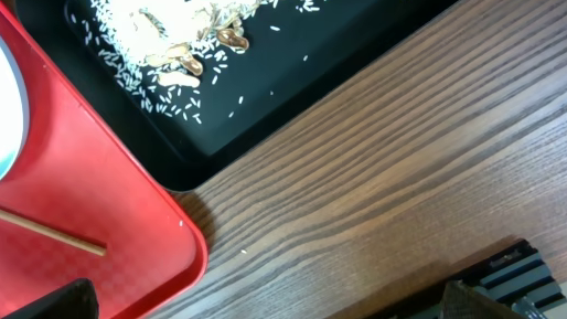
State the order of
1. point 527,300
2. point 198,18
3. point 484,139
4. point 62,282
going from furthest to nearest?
point 62,282 → point 527,300 → point 484,139 → point 198,18

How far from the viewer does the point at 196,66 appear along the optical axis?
281mm

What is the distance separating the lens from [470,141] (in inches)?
11.60

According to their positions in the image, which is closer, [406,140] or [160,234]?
[406,140]

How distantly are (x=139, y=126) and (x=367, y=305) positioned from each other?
270 millimetres

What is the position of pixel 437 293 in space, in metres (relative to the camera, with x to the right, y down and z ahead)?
(0.141, 0.123, 0.332)

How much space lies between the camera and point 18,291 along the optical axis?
14.47 inches

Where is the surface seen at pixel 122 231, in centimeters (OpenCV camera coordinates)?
(-15.4, 6.9, 33.5)

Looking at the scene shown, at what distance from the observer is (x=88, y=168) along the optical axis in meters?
0.316

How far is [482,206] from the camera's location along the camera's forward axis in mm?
312

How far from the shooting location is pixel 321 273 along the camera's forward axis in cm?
34.1

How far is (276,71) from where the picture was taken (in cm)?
28.1

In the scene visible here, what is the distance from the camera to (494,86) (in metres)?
0.280

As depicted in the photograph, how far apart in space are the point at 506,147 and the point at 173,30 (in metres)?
0.280

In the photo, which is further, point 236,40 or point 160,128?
point 160,128

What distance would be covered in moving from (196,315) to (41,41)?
0.286 meters

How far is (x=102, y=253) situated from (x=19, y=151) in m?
0.119

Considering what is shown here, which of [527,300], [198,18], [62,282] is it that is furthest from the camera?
[62,282]

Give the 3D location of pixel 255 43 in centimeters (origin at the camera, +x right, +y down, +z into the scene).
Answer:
(-2.2, -8.9, 27.5)

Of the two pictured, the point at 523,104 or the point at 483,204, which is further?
the point at 483,204

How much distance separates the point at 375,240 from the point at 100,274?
27.4cm

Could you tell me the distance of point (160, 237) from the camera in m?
0.335

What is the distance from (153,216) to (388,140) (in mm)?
220
